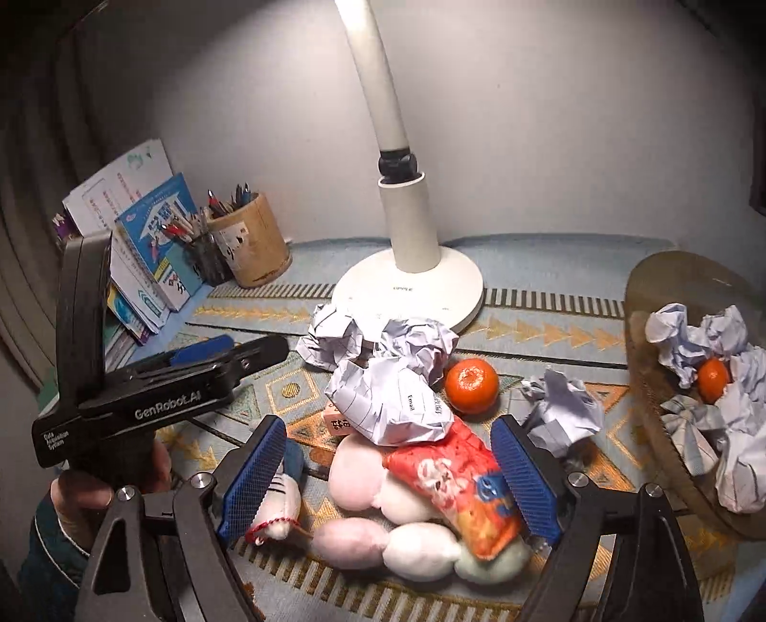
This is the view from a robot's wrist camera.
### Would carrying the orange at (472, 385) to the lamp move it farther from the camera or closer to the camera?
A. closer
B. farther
B

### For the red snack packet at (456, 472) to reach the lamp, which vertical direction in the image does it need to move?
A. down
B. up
B

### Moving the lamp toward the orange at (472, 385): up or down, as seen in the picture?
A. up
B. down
B

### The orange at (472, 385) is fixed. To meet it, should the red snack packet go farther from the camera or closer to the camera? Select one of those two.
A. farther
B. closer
A

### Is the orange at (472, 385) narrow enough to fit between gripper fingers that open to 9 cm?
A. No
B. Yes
B

